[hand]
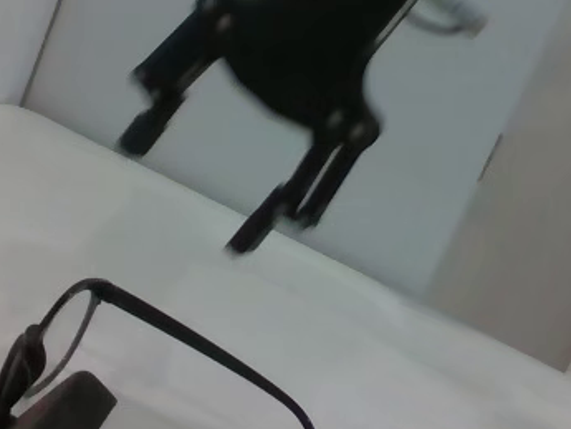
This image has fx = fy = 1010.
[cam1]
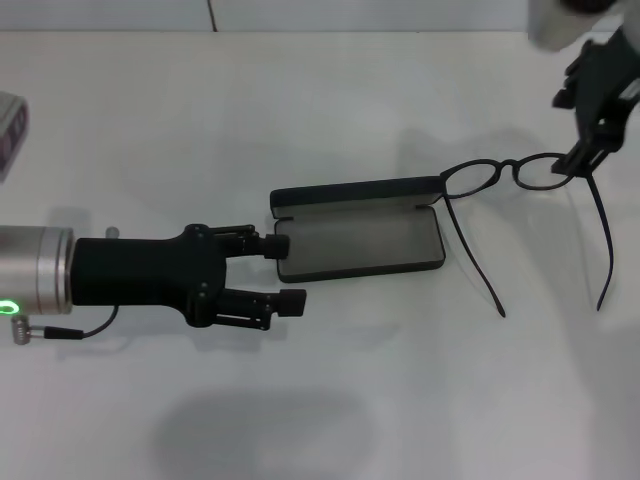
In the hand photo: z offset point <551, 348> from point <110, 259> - 140.4 cm
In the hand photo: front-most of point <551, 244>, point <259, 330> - point <259, 330>
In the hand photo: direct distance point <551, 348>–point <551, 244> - 21.4 cm
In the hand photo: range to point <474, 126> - 82.3 cm
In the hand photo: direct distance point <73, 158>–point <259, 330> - 24.9 cm
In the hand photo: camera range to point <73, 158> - 79.2 cm
